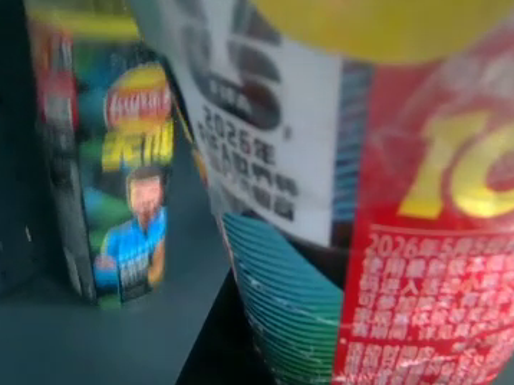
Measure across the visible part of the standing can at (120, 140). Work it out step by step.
Real span: about 7.3 cm
Edge pixels: (43, 149), (174, 134)
Span in pixels = sqrt((174 - 43)^2 + (149 - 134)^2) = 132 px
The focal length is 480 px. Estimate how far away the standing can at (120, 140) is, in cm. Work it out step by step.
Distance = focal length * real span / span in pixels = 480 * 7.3 / 132 = 26.5 cm
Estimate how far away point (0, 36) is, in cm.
25.5
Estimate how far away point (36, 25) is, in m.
0.225
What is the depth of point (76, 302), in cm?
34.0
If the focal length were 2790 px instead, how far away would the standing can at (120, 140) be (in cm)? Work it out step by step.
Distance = focal length * real span / span in pixels = 2790 * 7.3 / 132 = 154.3 cm
